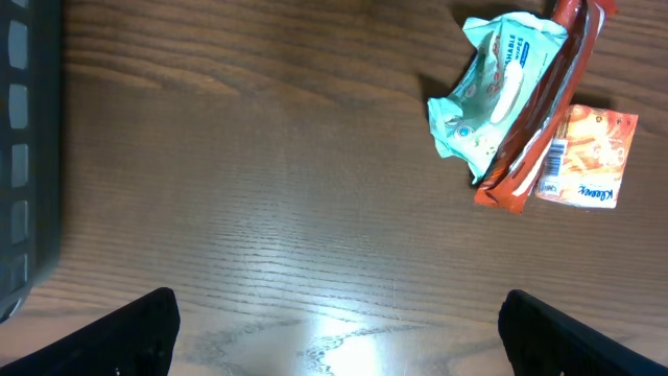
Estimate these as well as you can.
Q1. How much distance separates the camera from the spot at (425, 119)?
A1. 0.273 m

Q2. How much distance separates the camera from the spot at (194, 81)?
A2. 0.262 m

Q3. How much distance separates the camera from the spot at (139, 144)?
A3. 0.267 m

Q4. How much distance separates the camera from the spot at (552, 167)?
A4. 0.257 m

